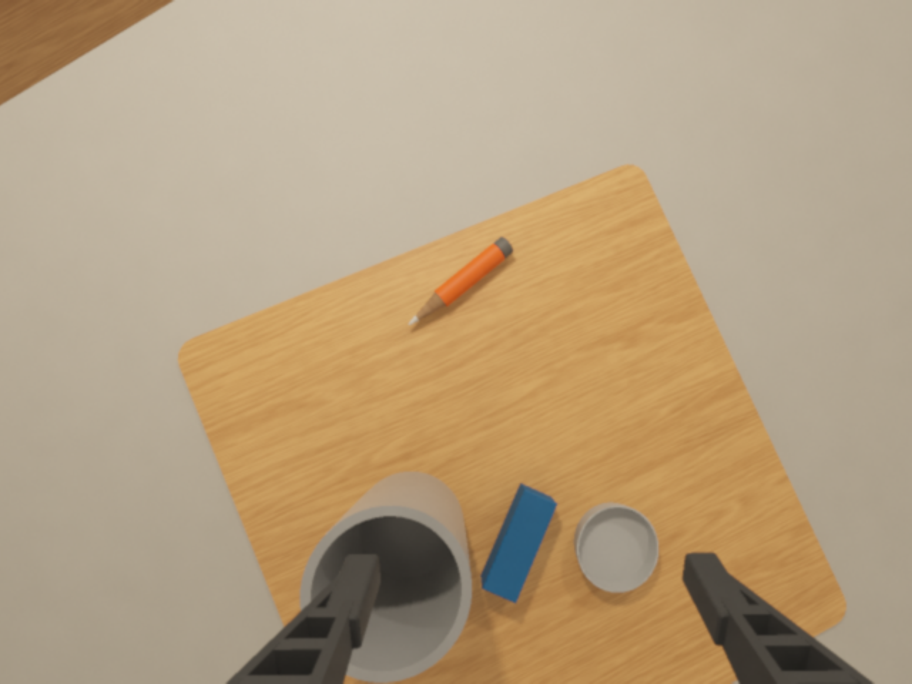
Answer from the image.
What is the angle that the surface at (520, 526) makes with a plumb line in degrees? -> 90 deg
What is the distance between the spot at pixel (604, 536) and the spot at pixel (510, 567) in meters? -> 0.072 m
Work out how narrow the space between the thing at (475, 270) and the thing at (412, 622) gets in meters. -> 0.101 m
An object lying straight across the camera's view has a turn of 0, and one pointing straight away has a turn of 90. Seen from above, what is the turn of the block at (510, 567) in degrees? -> 65 deg
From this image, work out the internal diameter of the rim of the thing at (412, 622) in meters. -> 0.070 m
